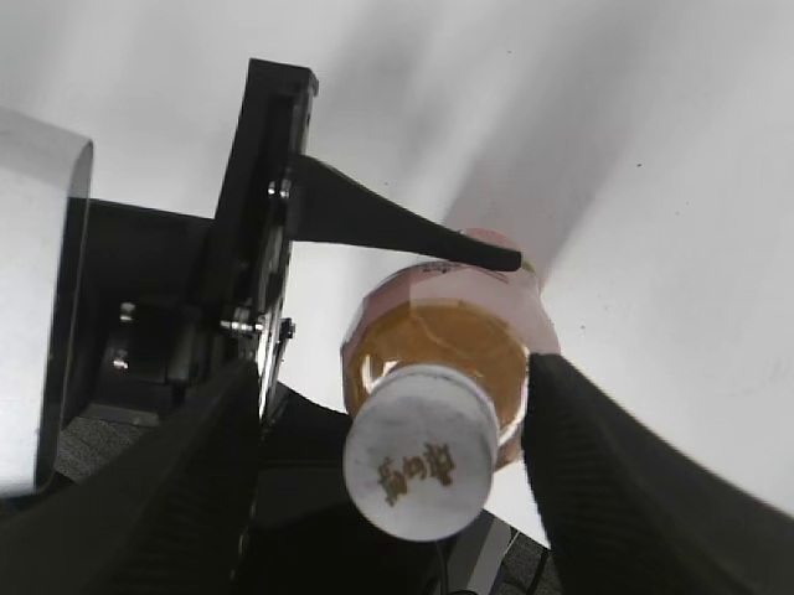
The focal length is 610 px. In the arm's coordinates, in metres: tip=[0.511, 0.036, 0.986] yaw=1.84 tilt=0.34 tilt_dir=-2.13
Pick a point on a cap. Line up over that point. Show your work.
Cap: pixel (423, 453)
Spot straight below the gripper: (394, 402)
Offset right in the picture ≈ 0.007 m
Offset up in the picture ≈ -0.008 m
Picture right, in the arm's axes = (cos(yaw), sin(yaw)) = (cos(1.84), sin(1.84)) = (-0.266, 0.964)
Picture up, in the arm's axes = (-sin(yaw), cos(yaw)) = (-0.964, -0.266)
Move = offset right × picture right + offset up × picture up = 0.007 × (-0.266, 0.964) + (-0.008) × (-0.964, -0.266) = (0.006, 0.009) m
Goal = tip + move = (0.511, 0.036) + (0.006, 0.009) = (0.517, 0.045) m
Distance to move = √(0.006² + 0.009²) = 0.011 m
Lined up before moving (within 0.02 m)? 0.011 < 0.02, so yes
